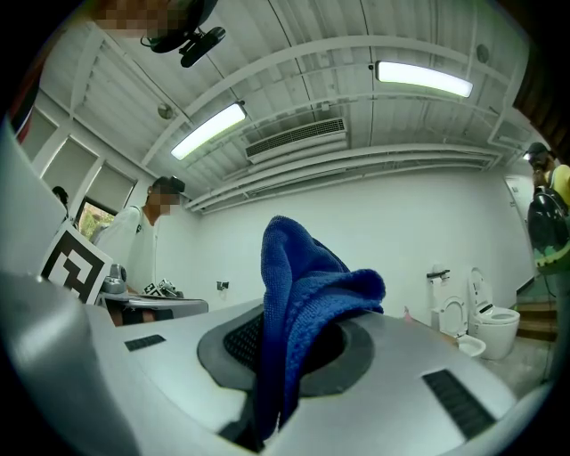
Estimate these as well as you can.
Quick one: depth of the spot at pixel (221, 306) (m)? -> 2.02 m
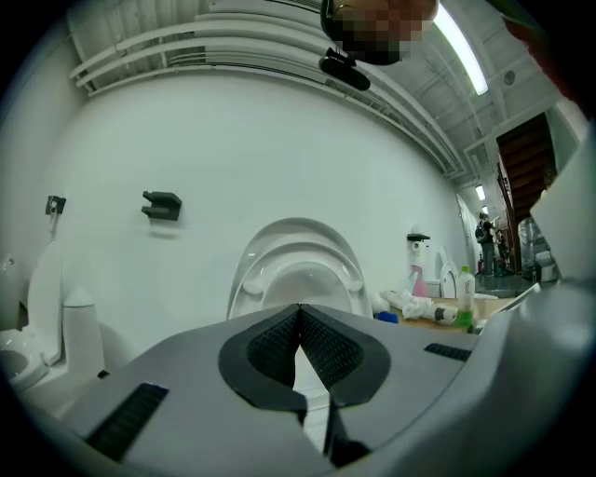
Quick one: depth of the spot at pixel (184, 185) (m)? -> 0.61 m
